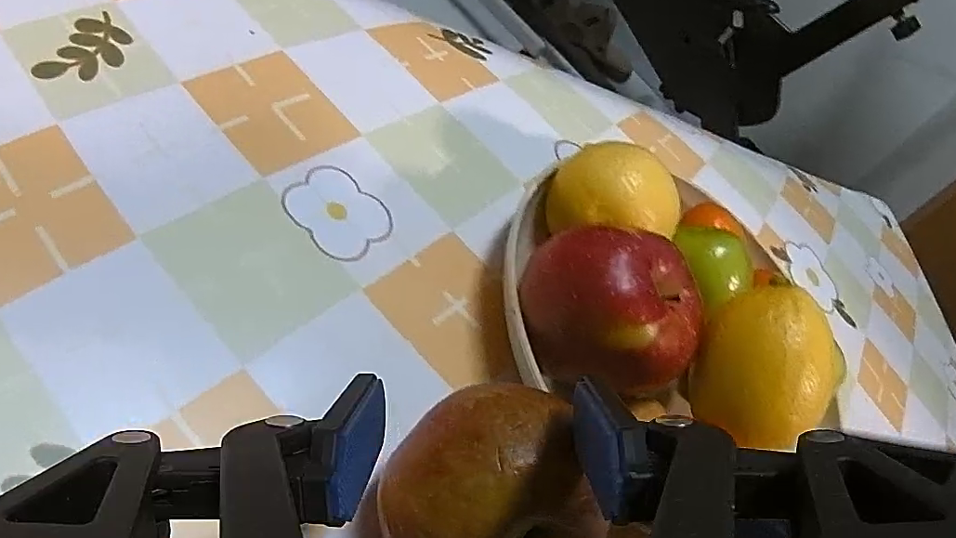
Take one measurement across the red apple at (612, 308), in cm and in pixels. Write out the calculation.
Physical size ~ 6.4 cm
Edge pixels: (520, 281), (699, 333)
Apparent size = sqrt((699 - 520)**2 + (333 - 281)**2) = 186 px
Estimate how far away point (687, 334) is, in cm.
22.4
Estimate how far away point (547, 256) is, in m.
0.226
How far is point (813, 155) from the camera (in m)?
1.378
